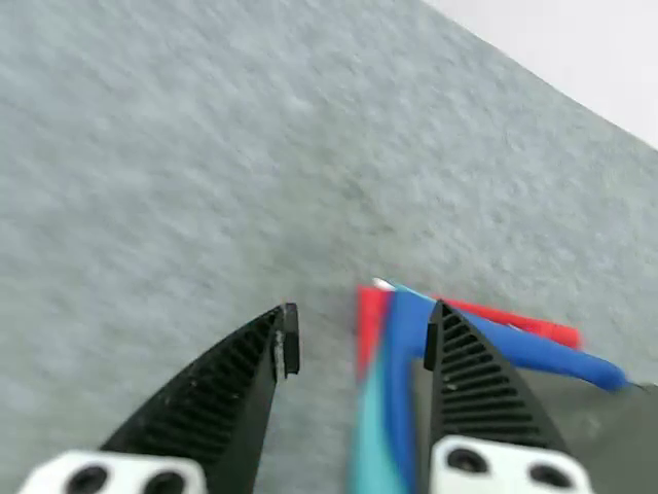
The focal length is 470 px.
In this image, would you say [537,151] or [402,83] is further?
[537,151]

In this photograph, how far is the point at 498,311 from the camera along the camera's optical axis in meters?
0.30

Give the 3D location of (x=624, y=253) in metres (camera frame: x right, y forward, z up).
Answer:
(0.264, 0.402, -0.011)

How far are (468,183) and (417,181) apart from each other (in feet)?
0.15

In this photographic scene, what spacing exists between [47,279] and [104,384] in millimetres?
50

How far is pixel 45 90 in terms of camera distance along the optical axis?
0.21m

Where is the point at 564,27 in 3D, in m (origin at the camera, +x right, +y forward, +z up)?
(0.217, 0.409, 0.187)

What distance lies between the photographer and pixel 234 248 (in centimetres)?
23.8

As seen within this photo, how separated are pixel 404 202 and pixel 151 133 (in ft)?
0.51

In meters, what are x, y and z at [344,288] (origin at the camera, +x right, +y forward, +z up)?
(0.016, 0.264, -0.027)

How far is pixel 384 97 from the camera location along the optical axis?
30.5 centimetres

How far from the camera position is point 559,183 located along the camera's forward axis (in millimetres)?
378

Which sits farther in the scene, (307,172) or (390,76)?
(390,76)

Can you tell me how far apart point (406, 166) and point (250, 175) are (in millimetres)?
109

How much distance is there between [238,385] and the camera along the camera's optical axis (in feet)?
0.32

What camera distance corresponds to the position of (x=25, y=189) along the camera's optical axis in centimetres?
20.0

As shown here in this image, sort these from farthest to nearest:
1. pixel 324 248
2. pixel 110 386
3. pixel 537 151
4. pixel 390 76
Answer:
pixel 537 151, pixel 390 76, pixel 324 248, pixel 110 386

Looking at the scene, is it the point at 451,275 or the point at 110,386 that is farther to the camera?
the point at 451,275

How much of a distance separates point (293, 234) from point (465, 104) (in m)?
0.18

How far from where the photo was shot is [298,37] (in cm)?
28.1

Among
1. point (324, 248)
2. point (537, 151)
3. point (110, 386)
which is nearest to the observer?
point (110, 386)

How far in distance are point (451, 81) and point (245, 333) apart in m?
0.29

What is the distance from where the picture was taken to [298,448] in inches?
9.18
